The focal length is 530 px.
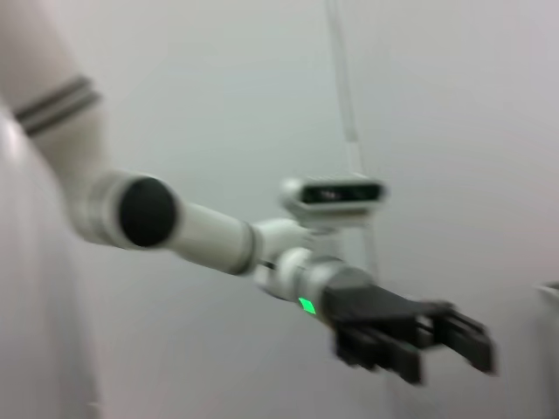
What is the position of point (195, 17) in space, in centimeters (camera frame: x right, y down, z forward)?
(-10.8, -23.2, 63.6)

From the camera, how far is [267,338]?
0.64 meters

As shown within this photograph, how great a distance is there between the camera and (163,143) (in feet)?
2.10

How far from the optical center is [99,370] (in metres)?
0.63

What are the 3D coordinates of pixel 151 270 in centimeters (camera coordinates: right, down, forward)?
(-15.8, 7.0, 62.5)

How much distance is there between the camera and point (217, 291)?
63.6 centimetres

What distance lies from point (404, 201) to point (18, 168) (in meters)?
0.47

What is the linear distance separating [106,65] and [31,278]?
0.901ft

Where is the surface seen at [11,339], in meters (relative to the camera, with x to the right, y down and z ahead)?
(-0.330, 0.155, 0.644)

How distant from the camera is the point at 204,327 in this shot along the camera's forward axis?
64.1 cm

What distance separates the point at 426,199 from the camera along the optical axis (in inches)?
26.41

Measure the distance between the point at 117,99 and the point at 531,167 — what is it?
20.65 inches

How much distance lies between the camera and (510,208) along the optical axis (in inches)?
26.97

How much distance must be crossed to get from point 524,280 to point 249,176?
0.38 m

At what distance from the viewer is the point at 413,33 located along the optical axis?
66.8 centimetres

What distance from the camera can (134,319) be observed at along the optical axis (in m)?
0.63

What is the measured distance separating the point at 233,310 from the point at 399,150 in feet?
0.94

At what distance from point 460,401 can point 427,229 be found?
217 mm
